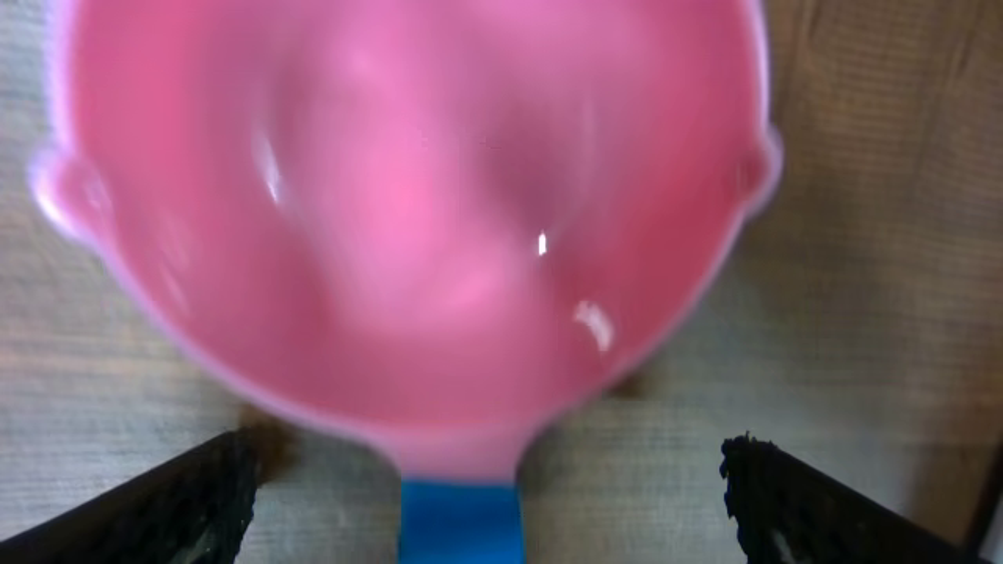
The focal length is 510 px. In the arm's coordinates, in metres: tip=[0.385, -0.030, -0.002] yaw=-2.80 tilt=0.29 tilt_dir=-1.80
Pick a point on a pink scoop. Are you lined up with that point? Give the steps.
Pink scoop: at (412, 196)
Spot straight below the gripper: (497, 463)
Error right in the picture ≈ -0.015 m
Error up in the picture ≈ 0.049 m
Picture right, in the arm's axes = (cos(yaw), sin(yaw)) = (cos(-2.80), sin(-2.80)) = (-0.942, -0.335)
Picture up, in the arm's axes = (-sin(yaw), cos(yaw)) = (0.335, -0.942)
Move = error right * picture right + error up * picture up = -0.015 * (-0.942, -0.335) + 0.049 * (0.335, -0.942) = (0.031, -0.041) m
New position = tip + move = (0.385, -0.030) + (0.031, -0.041) = (0.416, -0.071) m
Distance to move = sqrt(0.031^2 + (-0.041)^2) = 0.051 m
Lined up (within 0.02 m)? 0.051 >= 0.02, so no
